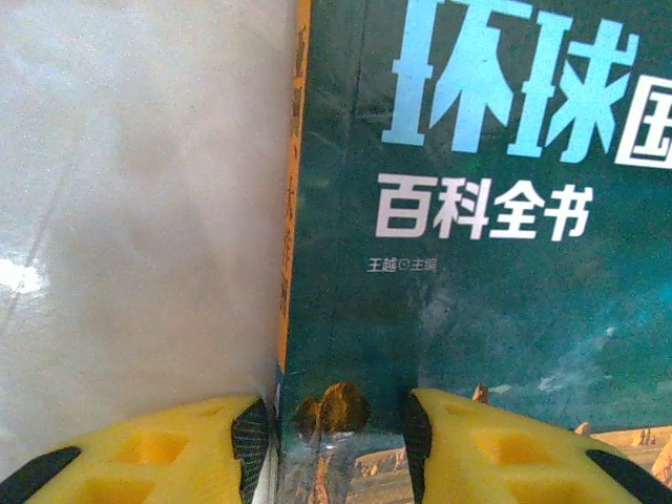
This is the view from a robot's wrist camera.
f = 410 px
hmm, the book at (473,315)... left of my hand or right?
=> right
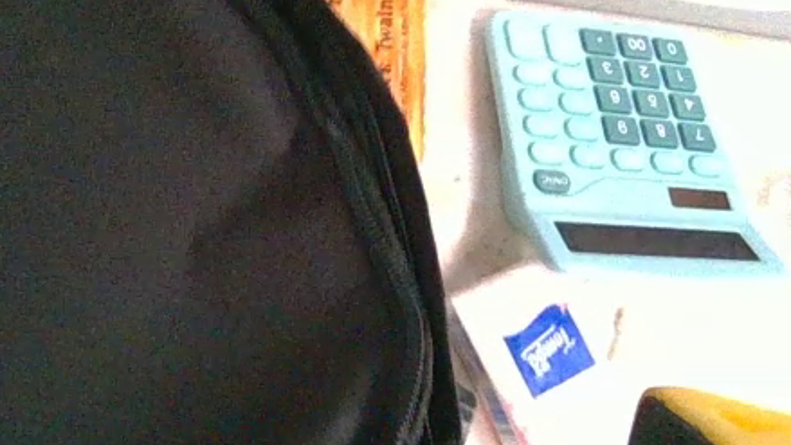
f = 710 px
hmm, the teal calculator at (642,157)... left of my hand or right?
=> right
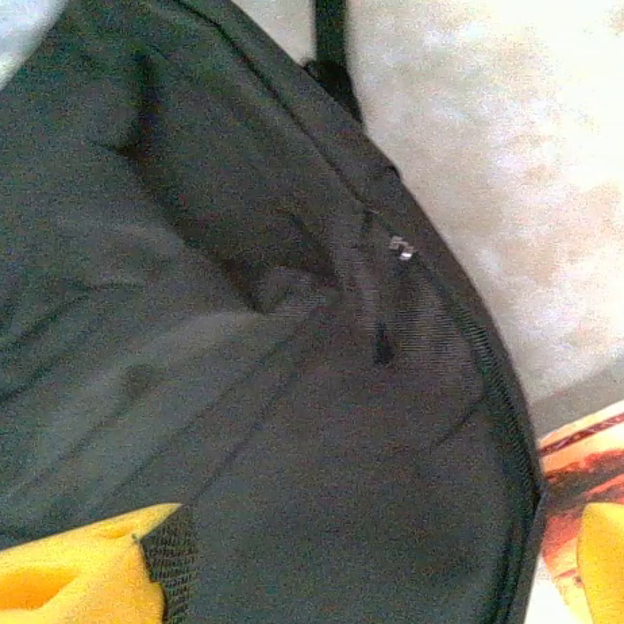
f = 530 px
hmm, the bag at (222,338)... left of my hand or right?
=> left
